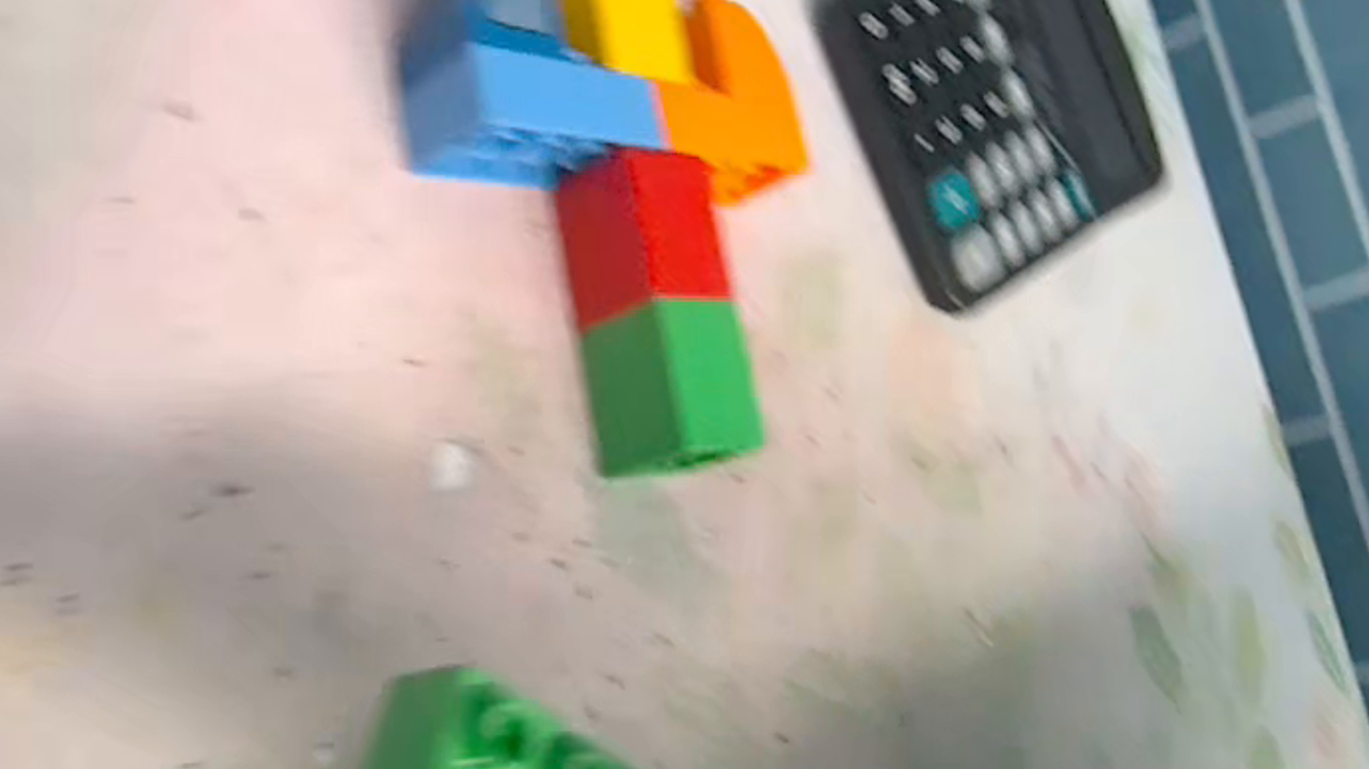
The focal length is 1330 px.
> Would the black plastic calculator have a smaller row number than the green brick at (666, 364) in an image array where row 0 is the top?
Yes.
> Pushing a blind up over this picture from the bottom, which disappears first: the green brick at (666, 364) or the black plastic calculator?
The green brick.
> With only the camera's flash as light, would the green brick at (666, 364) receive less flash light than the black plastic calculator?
No.
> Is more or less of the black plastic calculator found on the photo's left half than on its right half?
Less.
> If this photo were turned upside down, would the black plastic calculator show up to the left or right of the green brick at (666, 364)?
Left.
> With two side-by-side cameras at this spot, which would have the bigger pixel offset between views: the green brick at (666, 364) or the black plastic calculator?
The green brick.
